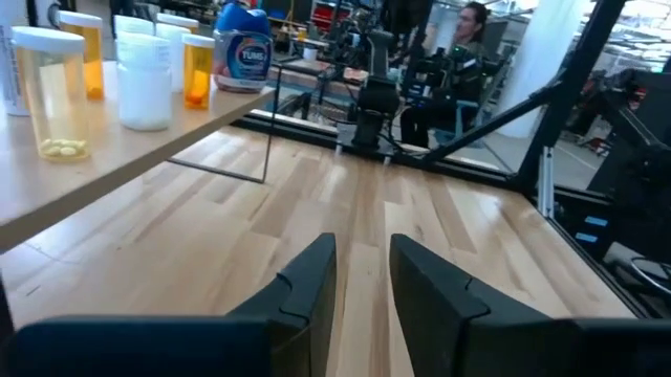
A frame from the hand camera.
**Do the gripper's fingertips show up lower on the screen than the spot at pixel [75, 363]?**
no

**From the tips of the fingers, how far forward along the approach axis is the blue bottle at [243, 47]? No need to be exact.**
about 314 mm

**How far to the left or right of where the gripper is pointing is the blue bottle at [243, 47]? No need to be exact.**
117 mm left

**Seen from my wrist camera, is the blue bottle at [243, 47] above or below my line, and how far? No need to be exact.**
78 mm up

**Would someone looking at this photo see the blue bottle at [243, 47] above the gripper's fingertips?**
yes

